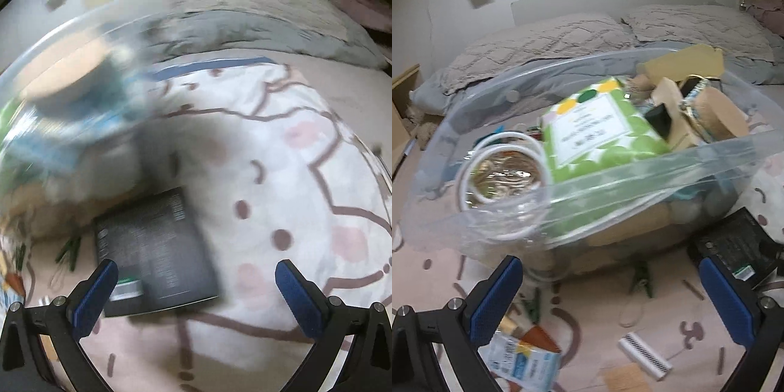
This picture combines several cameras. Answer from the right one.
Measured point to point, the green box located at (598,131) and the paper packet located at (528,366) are 10.7 in apart.
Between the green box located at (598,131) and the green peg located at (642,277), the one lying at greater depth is the green peg.
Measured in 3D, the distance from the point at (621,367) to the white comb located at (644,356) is 1.4 in.
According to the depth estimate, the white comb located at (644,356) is 6.9 in from the camera.
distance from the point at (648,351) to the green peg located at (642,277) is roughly 3.9 in
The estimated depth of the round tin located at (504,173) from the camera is 7.6 in.
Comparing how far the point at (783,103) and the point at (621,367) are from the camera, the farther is the point at (783,103).
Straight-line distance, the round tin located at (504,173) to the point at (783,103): 34.9 in.
